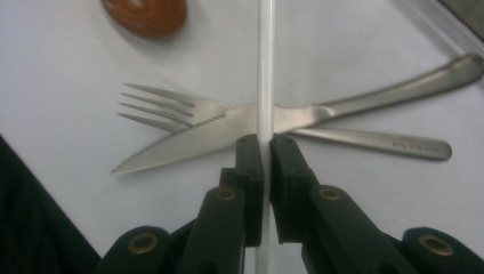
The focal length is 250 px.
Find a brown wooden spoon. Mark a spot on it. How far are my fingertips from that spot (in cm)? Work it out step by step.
Where the fingertips would meet: pixel (261, 151), depth ≈ 11.2 cm
Brown wooden spoon: pixel (152, 18), depth ≈ 13.6 cm
Forward = object depth - fingertip depth = 13.6 - 11.2 = 2.4 cm
Right of the fingertips ≈ -5.8 cm
Down from the fingertips ≈ -7.2 cm
Straight-line distance = √(forward² + right² + down²) = √(2.4² + (-5.8)² + (-7.2)²) = 9.6 cm
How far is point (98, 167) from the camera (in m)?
0.147
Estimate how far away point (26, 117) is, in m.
0.148
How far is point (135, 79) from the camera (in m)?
0.152
